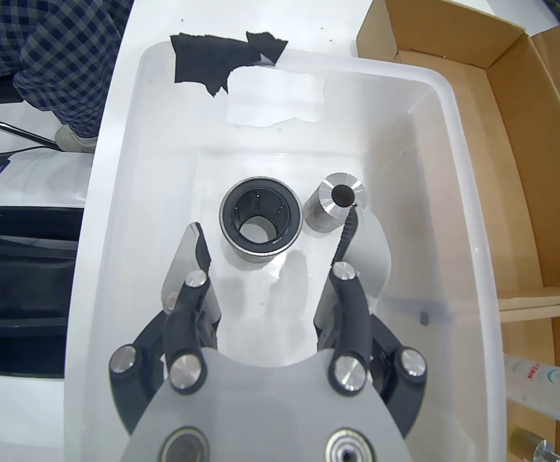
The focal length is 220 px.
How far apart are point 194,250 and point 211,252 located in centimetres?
9.5

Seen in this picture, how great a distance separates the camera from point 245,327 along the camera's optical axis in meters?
0.184

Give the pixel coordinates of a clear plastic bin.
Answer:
(467, 227)

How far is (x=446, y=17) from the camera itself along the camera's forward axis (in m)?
0.220

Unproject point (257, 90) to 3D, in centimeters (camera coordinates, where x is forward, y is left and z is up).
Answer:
(14.5, 1.6, 9.7)

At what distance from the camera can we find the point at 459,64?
0.897 feet

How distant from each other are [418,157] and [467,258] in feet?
0.255

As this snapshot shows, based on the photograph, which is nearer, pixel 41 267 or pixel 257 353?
pixel 257 353

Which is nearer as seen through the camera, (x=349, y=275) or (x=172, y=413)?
(x=172, y=413)

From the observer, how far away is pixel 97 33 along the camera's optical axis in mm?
280

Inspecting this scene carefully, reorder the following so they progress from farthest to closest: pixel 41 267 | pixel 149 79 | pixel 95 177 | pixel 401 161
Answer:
pixel 41 267 > pixel 95 177 > pixel 401 161 > pixel 149 79

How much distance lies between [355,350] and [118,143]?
25.7 cm

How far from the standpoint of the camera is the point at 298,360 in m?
0.184

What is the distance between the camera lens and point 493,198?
235mm

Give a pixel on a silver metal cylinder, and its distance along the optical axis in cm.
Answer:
(334,207), 15.9 cm

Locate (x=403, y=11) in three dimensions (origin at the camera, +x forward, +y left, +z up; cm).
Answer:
(21.9, -14.2, 25.0)

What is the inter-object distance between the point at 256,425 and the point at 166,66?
175 mm

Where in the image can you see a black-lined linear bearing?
(261,217)

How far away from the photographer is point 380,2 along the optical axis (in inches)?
7.78

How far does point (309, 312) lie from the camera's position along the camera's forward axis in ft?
0.633
